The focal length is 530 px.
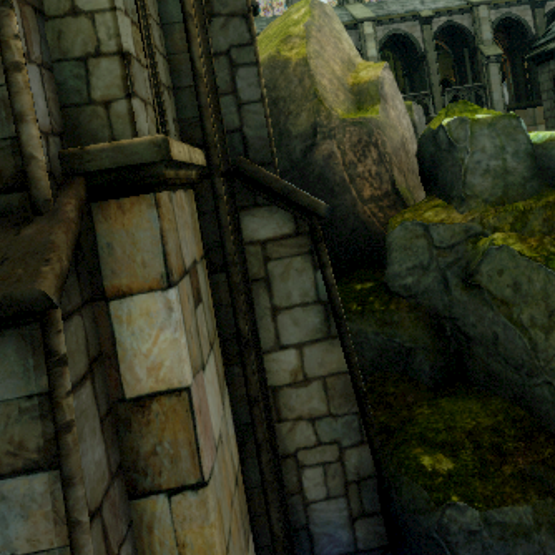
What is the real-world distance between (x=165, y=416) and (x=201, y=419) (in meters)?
0.28

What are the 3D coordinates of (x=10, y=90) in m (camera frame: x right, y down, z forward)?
(-1.41, -1.01, 2.80)

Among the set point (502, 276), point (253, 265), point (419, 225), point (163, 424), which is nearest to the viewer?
point (163, 424)

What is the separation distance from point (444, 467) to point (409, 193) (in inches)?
176

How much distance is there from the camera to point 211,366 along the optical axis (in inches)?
172

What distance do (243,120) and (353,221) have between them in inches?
136

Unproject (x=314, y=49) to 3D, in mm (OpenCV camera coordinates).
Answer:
(644, -3907, 8555)

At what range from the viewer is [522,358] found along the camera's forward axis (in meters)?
5.29

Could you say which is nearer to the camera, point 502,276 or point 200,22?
point 200,22

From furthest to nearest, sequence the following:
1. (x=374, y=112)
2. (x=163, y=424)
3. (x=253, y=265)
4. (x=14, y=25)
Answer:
(x=374, y=112), (x=253, y=265), (x=163, y=424), (x=14, y=25)

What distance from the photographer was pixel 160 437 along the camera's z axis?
11.6 ft

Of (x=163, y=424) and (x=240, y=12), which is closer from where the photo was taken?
(x=163, y=424)

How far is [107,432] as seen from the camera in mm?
3386

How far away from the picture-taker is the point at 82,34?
313cm

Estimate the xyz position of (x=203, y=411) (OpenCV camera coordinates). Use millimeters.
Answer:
(-479, 860, 3775)

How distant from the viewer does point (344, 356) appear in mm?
5215

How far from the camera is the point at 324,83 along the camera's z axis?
817 centimetres

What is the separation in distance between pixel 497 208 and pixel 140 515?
479 centimetres

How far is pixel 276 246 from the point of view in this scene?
16.5 ft

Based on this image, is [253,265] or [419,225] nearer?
[253,265]

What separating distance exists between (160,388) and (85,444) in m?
0.56

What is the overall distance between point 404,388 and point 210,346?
119 inches

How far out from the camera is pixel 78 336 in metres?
3.10
